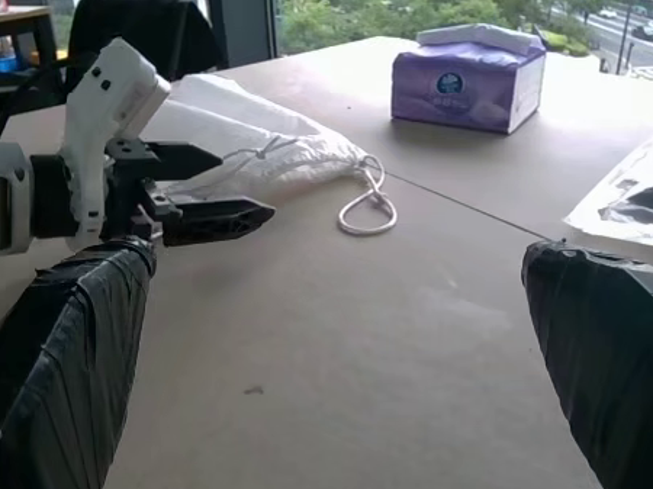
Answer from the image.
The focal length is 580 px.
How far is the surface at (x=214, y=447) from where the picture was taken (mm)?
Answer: Approximately 233 millimeters.
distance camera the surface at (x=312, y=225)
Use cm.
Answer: Approximately 39.1 centimeters.
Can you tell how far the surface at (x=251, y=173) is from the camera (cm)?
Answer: It's about 42.6 centimeters away.
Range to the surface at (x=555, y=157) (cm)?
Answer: Its depth is about 47.5 centimeters.
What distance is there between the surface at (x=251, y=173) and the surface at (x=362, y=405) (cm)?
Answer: Somewhere around 22.3 centimeters.
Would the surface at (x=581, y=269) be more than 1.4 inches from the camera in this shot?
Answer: yep
